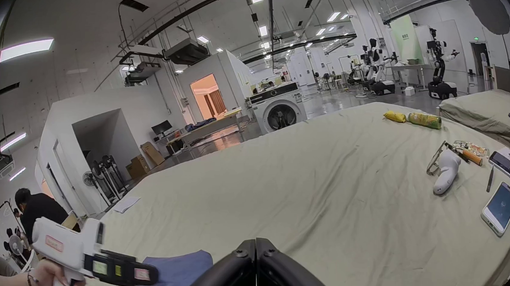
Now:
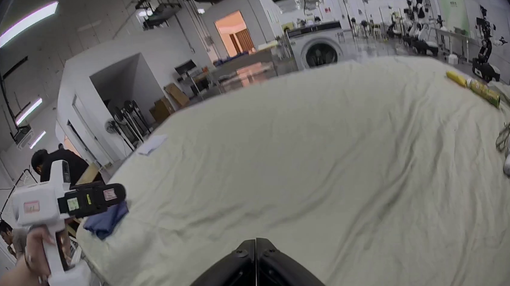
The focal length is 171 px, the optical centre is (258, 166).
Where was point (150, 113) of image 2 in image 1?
[127, 170]
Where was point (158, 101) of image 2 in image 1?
[135, 158]
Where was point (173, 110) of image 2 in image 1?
[148, 168]
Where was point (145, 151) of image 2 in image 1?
[120, 209]
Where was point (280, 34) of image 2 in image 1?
[249, 96]
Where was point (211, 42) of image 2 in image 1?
[186, 104]
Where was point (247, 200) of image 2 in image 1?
[194, 252]
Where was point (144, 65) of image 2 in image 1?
[123, 121]
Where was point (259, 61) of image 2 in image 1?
[226, 126]
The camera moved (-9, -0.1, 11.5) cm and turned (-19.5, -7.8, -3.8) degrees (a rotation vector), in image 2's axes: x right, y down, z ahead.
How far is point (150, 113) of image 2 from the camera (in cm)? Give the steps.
Same point in image 1: (127, 170)
Lens distortion: too large to triangulate
Depth by eye ≈ 493.4 cm
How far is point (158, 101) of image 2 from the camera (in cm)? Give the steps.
Same point in image 1: (135, 158)
Lens distortion: too large to triangulate
Depth by eye ≈ 454.3 cm
